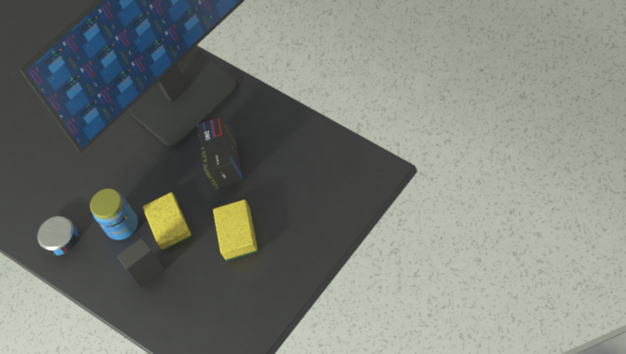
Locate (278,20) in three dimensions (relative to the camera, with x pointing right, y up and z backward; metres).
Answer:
(-0.102, 0.466, -5.179)

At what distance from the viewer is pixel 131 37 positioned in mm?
3743

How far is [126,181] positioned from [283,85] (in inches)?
47.73

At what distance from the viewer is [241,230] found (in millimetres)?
3732

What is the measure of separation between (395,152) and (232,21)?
2.375ft

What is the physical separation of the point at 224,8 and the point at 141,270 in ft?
2.057

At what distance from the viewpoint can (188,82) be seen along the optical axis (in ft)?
13.132

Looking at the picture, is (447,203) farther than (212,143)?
Yes

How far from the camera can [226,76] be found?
3985mm

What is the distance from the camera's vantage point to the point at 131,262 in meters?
3.698

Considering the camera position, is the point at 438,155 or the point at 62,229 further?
the point at 438,155

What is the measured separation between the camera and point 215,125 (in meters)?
3.834

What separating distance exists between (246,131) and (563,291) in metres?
1.070

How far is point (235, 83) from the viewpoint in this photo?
396.8 centimetres

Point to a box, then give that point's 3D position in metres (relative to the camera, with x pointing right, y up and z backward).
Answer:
[141,262], at (-0.365, -0.183, -3.711)

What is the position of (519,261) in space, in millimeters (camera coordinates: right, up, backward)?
(541, -222, -4577)

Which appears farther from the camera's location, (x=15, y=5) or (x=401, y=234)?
(x=401, y=234)

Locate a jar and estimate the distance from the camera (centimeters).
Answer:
(114, 214), 376.1 centimeters

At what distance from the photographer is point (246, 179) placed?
12.602 feet
